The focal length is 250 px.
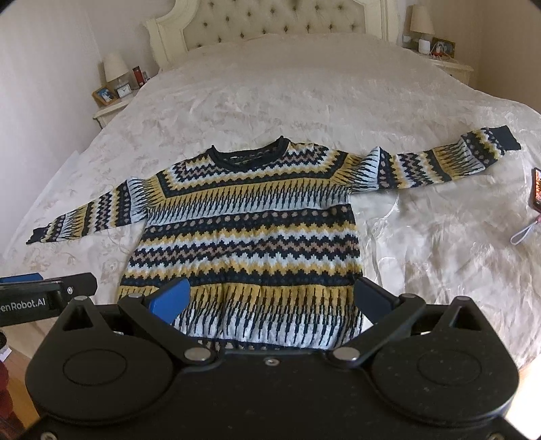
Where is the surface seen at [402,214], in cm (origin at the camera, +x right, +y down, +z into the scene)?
(18.9, -1.9, 34.2)

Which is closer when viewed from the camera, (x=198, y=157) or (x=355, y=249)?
(x=355, y=249)

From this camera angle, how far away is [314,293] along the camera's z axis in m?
0.273

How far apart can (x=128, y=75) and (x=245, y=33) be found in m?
0.941

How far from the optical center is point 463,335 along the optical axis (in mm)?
54

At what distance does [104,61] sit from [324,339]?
2.194 metres

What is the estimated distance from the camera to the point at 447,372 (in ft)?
0.139

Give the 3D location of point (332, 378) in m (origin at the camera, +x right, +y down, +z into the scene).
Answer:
(0.013, 0.035, 0.049)

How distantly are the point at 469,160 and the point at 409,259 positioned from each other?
263mm

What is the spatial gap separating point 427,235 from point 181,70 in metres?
1.442

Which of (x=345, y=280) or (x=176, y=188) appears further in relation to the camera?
(x=176, y=188)

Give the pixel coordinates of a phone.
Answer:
(537, 190)

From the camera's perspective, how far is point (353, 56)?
2.843 feet

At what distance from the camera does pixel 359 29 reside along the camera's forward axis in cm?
121.3

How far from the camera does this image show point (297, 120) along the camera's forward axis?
57.9 centimetres

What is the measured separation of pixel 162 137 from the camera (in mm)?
644

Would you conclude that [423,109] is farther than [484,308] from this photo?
Yes

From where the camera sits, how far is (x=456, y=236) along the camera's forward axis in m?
0.294
